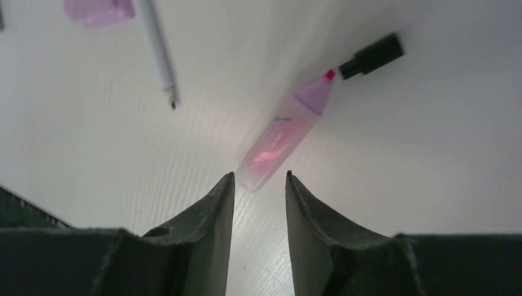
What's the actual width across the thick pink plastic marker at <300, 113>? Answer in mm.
24 mm.

